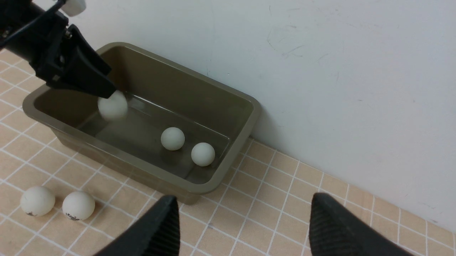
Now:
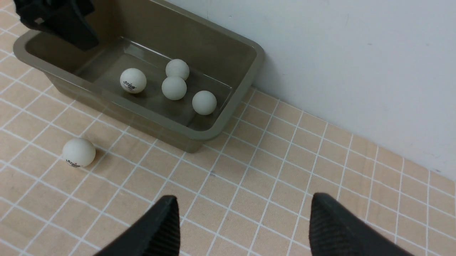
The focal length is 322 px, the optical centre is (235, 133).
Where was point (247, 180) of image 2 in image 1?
[245, 232]
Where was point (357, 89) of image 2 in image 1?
[351, 141]
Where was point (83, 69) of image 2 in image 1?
[86, 123]
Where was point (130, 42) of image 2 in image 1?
[133, 96]
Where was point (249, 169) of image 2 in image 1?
[246, 221]
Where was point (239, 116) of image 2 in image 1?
[236, 167]
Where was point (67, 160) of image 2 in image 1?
[67, 214]
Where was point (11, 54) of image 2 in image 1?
[19, 108]
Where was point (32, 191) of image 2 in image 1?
[29, 245]
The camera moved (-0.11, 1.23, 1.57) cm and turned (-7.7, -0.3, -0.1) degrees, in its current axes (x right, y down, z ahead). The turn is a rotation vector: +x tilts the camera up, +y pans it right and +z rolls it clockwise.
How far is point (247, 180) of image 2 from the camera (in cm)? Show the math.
Match in image 1: (245, 232)
Lens distortion: small
Without the rotation = (245, 232) rotated by (7.7, 0.3, 0.1) degrees = (246, 186)
Shift in y = 186 − 180 = 6 px, too small to triangulate
Depth by eye ≈ 48.6 cm
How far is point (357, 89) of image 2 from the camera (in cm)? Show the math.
Match in image 1: (351, 141)
Lens distortion: small
Without the rotation = (351, 141) rotated by (7.7, 0.3, 0.1) degrees = (354, 98)
Shift in y = 98 − 89 = 9 px, too small to triangulate
Depth by eye ≈ 52.7 cm
